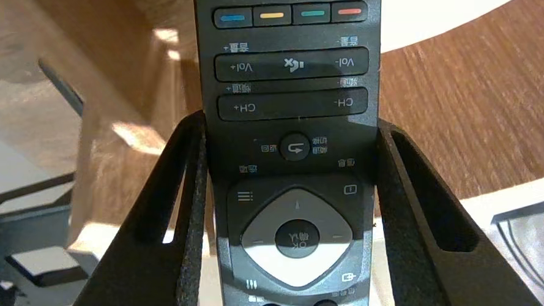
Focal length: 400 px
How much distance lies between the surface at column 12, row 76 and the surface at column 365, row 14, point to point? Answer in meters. 0.953
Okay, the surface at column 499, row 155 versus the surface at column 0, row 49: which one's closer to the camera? surface at column 499, row 155
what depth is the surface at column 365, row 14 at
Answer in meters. 0.104
